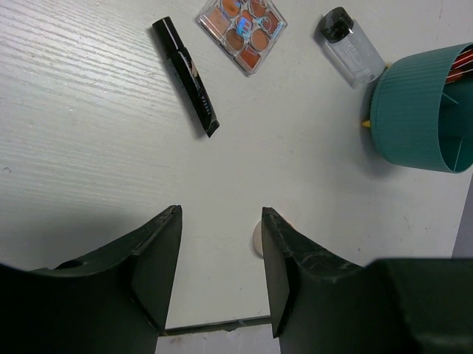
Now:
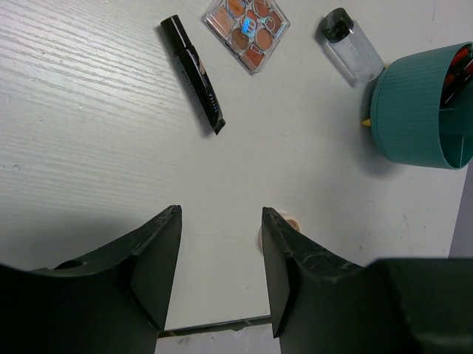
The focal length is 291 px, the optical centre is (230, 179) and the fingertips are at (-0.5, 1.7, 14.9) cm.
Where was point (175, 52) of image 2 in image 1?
[167, 54]
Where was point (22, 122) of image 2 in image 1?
[12, 125]
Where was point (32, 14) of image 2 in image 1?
[21, 17]
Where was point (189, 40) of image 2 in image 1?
[181, 42]
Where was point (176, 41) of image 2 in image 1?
[168, 44]
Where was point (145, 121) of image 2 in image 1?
[137, 123]
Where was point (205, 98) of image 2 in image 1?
[198, 101]
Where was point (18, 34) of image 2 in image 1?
[7, 37]
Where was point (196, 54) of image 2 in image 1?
[188, 57]
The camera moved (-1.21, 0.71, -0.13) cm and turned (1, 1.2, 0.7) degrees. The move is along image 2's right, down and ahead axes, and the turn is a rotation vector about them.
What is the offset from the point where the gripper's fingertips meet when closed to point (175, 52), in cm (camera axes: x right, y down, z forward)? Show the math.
In image 1: (167, 54)
Lens distortion: small
Without the rotation = (167, 54) rotated by (-1, -1.2, -0.7) degrees = (160, 60)
Shift in x = 160 - 175 = -15 px
Pixels from centre = 160 - 230 = -70 px
Depth = (focal length * move right - pixels from centre * move ahead) / shift = (291 * (-1.21) - (-70) * (-0.13)) / (-15) = (-352.11 - 9.1) / (-15) = -361.21 / (-15) = 24.1 cm
Right of the camera ≈ -4.6 cm
Down from the camera ≈ -10.7 cm
Offset = (right, down, depth) - fingertips = (-4.6, -10.7, 24.1) - (-0.5, 1.7, 14.9) = (-4.1, -12.4, 9.2) cm
Would the fingertips close on that exact spot? no
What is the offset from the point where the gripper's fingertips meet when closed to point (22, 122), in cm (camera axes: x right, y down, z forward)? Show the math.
In image 1: (12, 125)
Lens distortion: small
Without the rotation = (12, 125) rotated by (-1, -1.2, -0.7) degrees = (2, 132)
Shift in x = 2 - 22 = -20 px
Pixels from centre = 2 - 230 = -228 px
Depth = (focal length * move right - pixels from centre * move ahead) / shift = (291 * (-1.21) - (-228) * (-0.13)) / (-20) = (-352.11 - 29.64) / (-20) = -381.75 / (-20) = 19.1 cm
Right of the camera ≈ -13.9 cm
Down from the camera ≈ -3.8 cm
Offset = (right, down, depth) - fingertips = (-13.9, -3.8, 19.1) - (-0.5, 1.7, 14.9) = (-13.4, -5.5, 4.2) cm
Would the fingertips close on that exact spot? no
